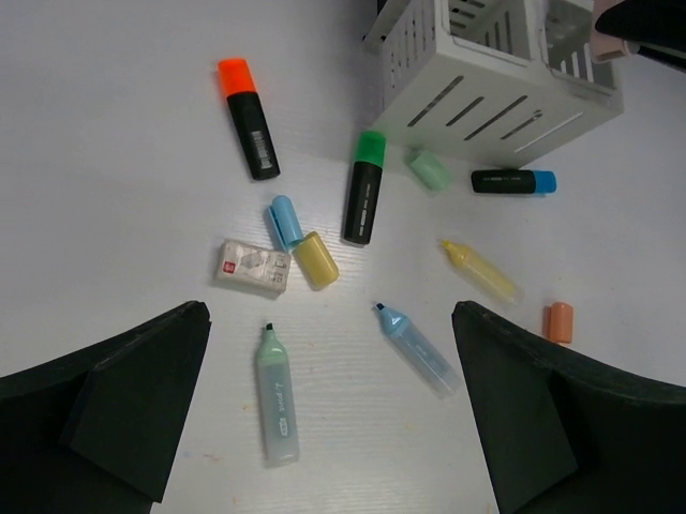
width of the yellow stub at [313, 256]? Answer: 2.6 centimetres
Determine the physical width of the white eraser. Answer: 2.9 centimetres
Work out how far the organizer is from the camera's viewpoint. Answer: 31.6 centimetres
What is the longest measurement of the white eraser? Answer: 5.2 centimetres
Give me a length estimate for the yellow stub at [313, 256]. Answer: 4.1 centimetres
